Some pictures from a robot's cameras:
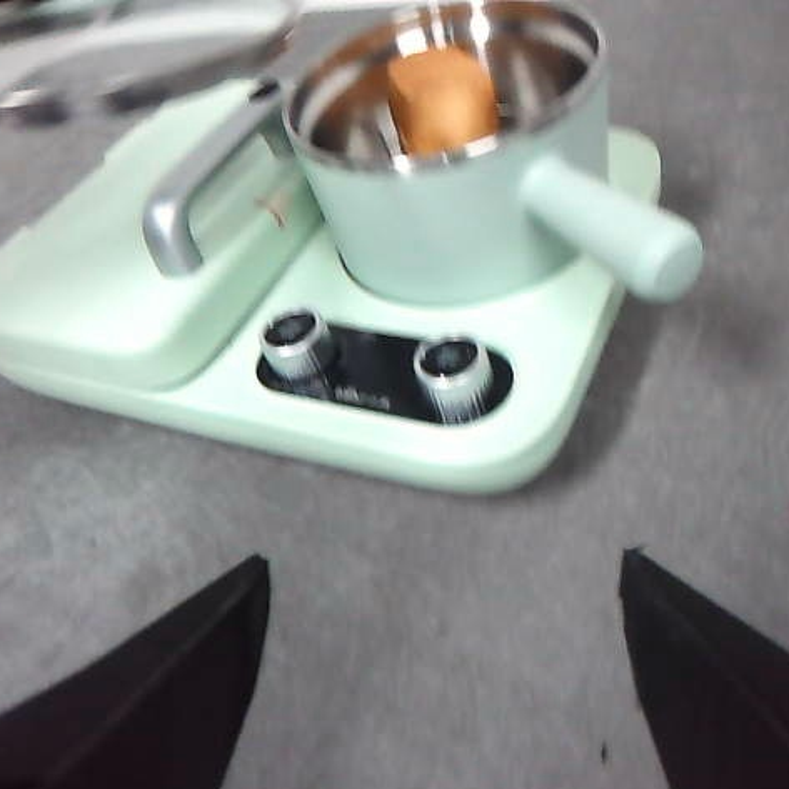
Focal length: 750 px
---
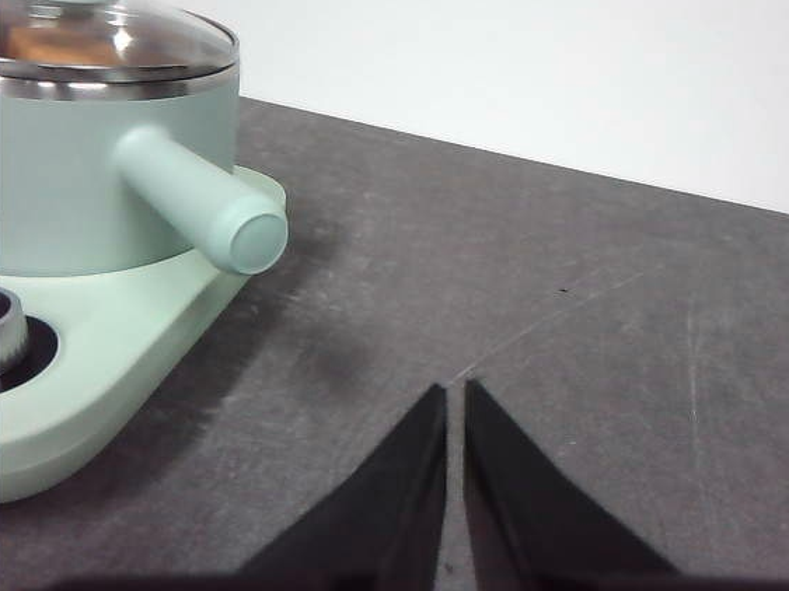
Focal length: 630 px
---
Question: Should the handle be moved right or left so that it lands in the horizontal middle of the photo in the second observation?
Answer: right

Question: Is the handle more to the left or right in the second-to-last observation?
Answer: right

